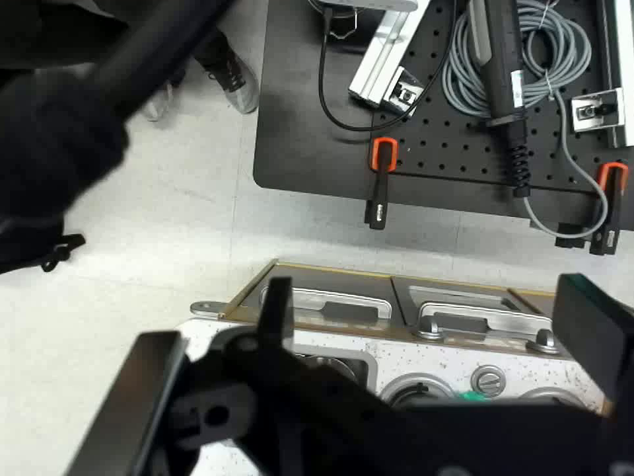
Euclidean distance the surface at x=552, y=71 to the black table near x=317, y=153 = 0.32 meters
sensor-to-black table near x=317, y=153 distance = 0.68 meters
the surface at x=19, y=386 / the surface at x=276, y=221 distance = 0.88 meters
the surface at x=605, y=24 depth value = 0.60 meters
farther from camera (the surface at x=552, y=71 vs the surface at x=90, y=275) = the surface at x=90, y=275
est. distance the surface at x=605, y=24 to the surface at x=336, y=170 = 0.39 meters
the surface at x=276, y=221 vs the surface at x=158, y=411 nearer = the surface at x=158, y=411
